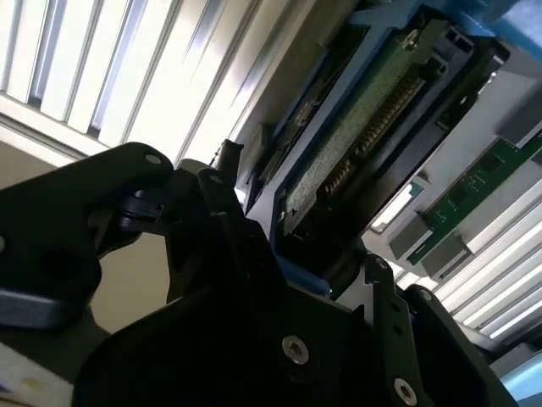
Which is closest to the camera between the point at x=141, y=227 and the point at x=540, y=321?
point at x=141, y=227

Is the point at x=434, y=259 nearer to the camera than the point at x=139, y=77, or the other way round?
point at x=139, y=77

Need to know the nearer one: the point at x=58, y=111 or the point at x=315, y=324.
point at x=315, y=324

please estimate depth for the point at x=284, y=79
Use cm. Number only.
20.8

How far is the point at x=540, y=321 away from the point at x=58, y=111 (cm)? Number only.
46.2

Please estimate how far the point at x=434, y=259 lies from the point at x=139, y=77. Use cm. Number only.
25.4

